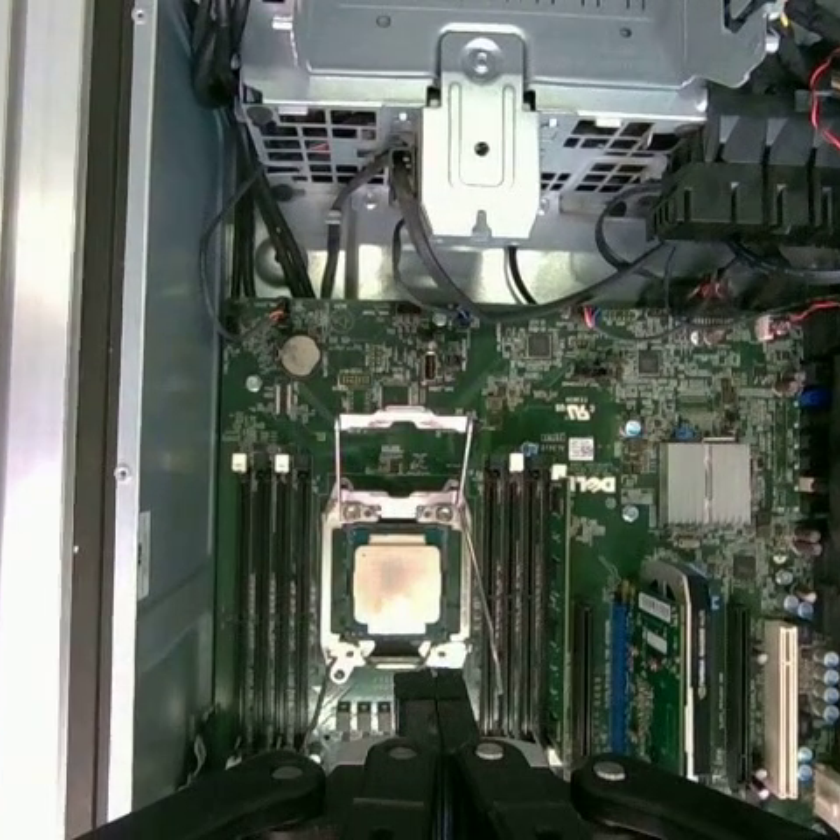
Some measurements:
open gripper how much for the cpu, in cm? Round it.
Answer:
Around 4 centimetres.
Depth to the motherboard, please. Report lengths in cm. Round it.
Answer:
Around 36 centimetres.
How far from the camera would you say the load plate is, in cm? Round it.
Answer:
Around 36 centimetres.
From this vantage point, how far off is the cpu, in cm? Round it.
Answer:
Around 34 centimetres.
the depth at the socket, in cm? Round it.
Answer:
Around 35 centimetres.
